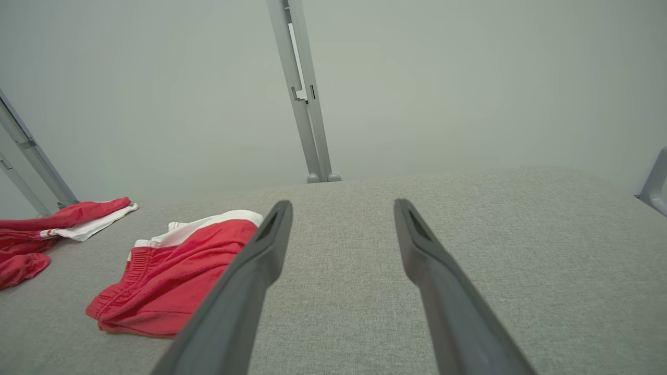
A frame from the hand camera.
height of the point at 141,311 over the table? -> Around 29 mm
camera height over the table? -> Around 222 mm
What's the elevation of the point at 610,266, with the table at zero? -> Around 0 mm
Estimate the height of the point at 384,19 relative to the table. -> Around 255 mm
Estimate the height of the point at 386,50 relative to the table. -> Around 190 mm
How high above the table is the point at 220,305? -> Around 171 mm
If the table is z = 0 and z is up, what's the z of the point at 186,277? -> Around 40 mm
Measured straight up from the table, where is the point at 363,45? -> Around 209 mm
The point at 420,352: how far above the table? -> Around 0 mm
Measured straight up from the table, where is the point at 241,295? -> Around 169 mm
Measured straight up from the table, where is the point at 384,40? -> Around 213 mm
